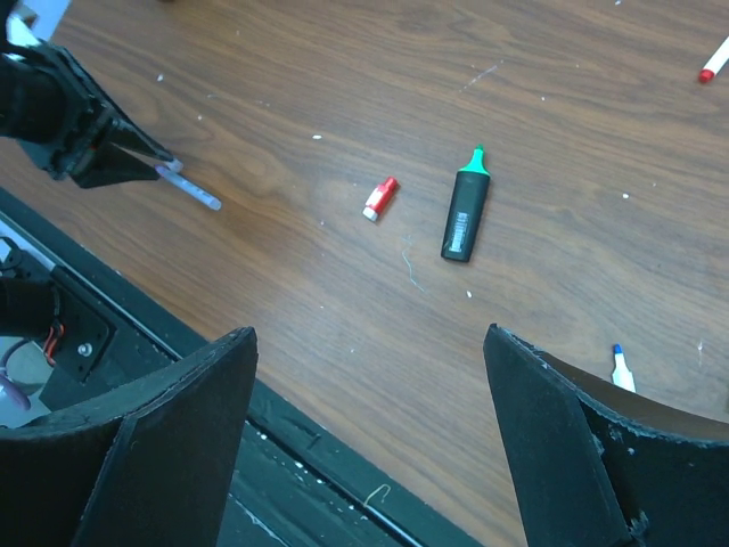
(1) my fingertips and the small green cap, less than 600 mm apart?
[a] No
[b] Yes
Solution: b
